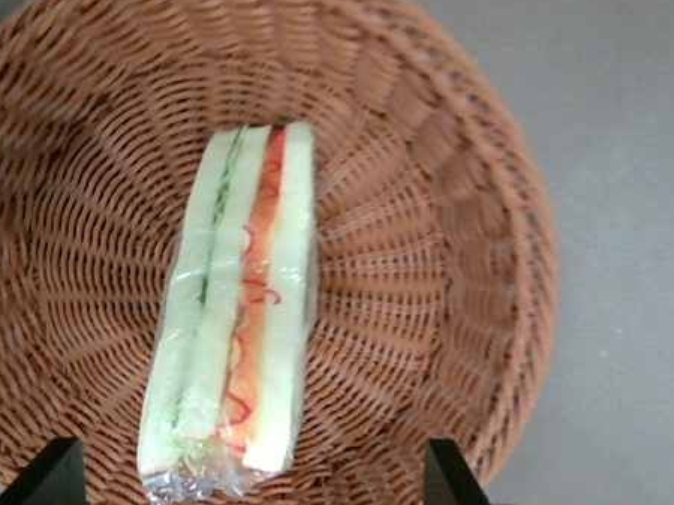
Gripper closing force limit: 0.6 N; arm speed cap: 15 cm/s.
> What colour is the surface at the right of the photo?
Grey
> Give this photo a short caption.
Wrapped sandwich in a wicker basket
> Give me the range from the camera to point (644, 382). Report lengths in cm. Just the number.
30.4
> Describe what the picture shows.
A sandwich in clear plastic wrap lies in a round woven basket on a plain grey surface, with two dark gripper fingers at the bottom edge.
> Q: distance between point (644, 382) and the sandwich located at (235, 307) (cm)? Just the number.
22.0
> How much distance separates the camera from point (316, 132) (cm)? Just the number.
27.6
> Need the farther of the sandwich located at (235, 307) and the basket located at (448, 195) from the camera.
basket
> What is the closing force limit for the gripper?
The gripper's closing force limit is 0.6 N.
